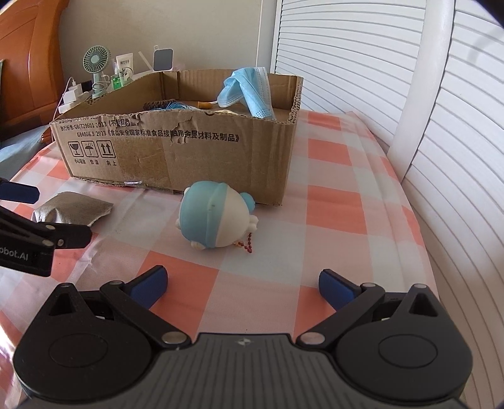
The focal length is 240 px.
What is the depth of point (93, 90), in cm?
61.5
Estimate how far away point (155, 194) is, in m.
0.213
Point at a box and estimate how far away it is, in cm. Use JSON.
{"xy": [109, 141], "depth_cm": 18.1}
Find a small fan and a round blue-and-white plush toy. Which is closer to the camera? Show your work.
Small fan: at (95, 61), depth ≈ 54.9 cm
Round blue-and-white plush toy: at (214, 216), depth ≈ 14.5 cm
Comparison: 14.5 < 54.9
Closer to the camera: round blue-and-white plush toy
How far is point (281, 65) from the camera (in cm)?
76.6
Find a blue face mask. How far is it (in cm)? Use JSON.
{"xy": [249, 84], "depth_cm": 25.1}
